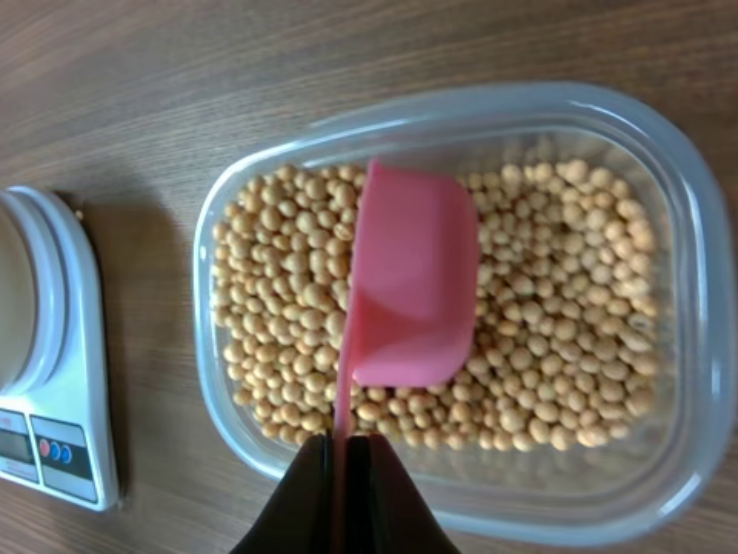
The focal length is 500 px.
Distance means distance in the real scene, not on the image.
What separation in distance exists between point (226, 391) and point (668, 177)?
0.151 meters

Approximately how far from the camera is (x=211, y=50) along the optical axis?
0.272 m

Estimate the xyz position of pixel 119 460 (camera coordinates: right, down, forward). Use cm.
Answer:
(-16.9, 12.4, 32.9)

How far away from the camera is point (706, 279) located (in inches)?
4.36

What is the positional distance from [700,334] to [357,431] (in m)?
0.104

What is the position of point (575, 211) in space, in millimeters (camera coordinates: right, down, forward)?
(63, -20, 155)

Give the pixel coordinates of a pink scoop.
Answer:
[408,277]

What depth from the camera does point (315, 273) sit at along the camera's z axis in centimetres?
17.0

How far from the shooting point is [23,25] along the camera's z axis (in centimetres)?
36.4

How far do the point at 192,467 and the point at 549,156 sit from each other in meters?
0.261

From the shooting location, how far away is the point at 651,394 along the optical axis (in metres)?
0.144

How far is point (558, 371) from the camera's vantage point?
0.162 m

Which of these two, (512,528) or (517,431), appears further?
(517,431)

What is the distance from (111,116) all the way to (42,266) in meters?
0.106

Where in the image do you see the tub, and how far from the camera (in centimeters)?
(692, 293), 11.3 centimeters

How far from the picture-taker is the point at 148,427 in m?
0.312

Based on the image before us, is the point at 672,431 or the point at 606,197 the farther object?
the point at 606,197

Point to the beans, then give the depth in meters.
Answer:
(279,310), 0.174 meters

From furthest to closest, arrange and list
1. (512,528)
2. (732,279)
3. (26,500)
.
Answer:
(26,500) > (512,528) > (732,279)

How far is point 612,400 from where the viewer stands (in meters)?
0.151
